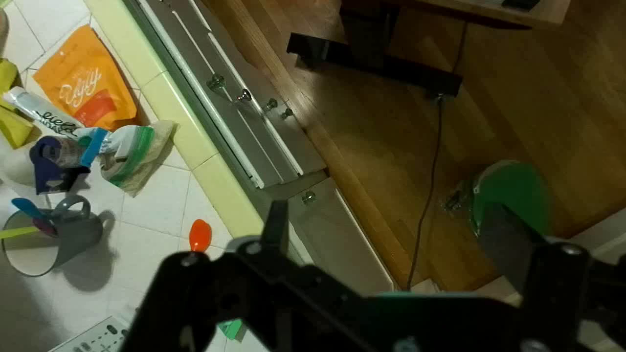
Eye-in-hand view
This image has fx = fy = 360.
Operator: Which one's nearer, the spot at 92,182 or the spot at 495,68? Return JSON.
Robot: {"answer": "spot at 92,182"}
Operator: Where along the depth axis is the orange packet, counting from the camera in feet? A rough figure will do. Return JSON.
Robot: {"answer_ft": 2}
